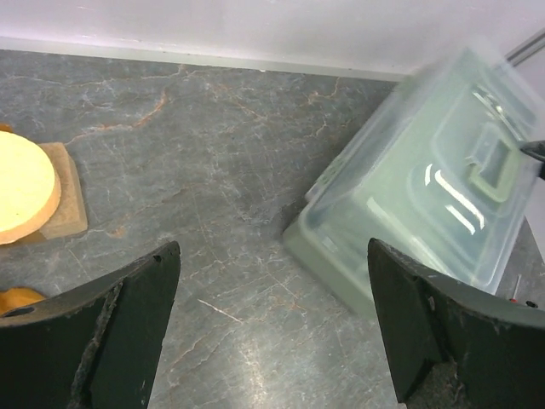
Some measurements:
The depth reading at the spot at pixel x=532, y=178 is 17.0 in.
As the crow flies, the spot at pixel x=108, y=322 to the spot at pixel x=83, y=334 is 0.4 in.
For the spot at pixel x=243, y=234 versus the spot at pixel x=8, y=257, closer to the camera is the spot at pixel x=8, y=257.
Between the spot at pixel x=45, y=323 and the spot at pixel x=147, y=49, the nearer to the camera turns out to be the spot at pixel x=45, y=323.
